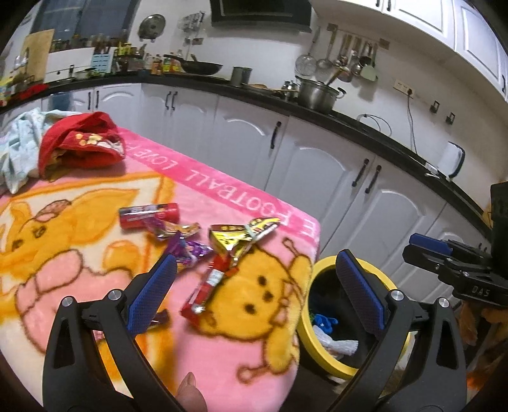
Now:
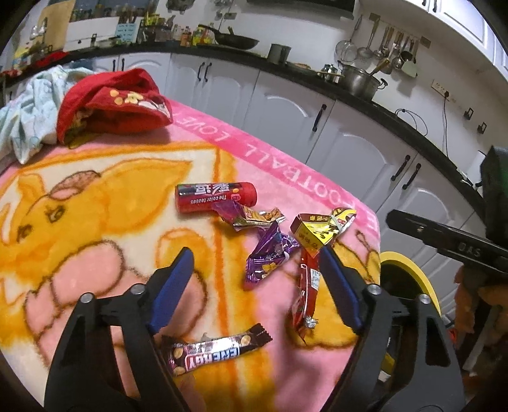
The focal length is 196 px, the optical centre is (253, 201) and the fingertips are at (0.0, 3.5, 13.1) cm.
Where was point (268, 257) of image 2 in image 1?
[175, 259]
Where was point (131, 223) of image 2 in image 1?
[89, 237]
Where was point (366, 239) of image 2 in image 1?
[295, 245]
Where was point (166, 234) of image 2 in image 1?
[112, 244]
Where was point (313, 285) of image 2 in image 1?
[210, 282]
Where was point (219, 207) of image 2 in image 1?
[147, 223]
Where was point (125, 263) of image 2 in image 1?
[83, 264]
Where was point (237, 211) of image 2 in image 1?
[160, 226]
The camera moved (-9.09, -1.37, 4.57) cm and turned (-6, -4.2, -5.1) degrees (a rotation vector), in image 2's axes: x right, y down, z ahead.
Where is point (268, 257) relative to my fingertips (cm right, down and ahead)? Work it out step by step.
In image 1: (175, 259)
Lens distortion: too large to triangulate
Depth by eye ≈ 17.0 cm
Right of the camera = (x - centre x) * depth / focal length = (268 - 253) * 17.0 / 196 = 1.3 cm
Down from the camera = (y - centre y) * depth / focal length = (257 - 201) * 17.0 / 196 = 4.9 cm
Offset = (right, down, depth) - fingertips = (1.3, 4.9, 17.0) - (0.0, 3.5, 13.1) = (1.3, 1.4, 3.9) cm
Would closing now pinch that exact spot? no
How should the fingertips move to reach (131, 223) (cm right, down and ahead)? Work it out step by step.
In image 1: (89, 237)
Lens distortion: too large to triangulate
Depth by eye ≈ 17.2 cm
Right of the camera ≈ -12.5 cm
Down from the camera ≈ 2.3 cm
Offset = (right, down, depth) - fingertips = (-12.5, 2.3, 17.2) - (0.0, 3.5, 13.1) = (-12.5, -1.2, 4.1) cm
Would closing now pinch that exact spot? no
